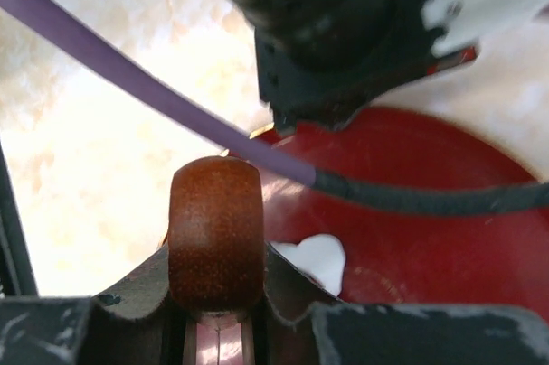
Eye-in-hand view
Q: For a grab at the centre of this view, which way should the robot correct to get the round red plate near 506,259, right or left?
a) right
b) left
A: a)
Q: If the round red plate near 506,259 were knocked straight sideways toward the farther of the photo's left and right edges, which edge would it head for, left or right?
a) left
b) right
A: a)
